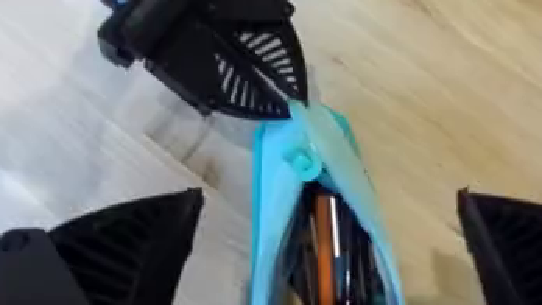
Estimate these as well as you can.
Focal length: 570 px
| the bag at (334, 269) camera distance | 0.37 meters |
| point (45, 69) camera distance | 0.49 meters |
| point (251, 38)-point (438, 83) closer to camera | point (251, 38) |
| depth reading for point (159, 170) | 0.46 meters |
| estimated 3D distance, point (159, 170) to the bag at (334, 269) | 0.17 meters |
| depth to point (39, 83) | 0.49 meters |
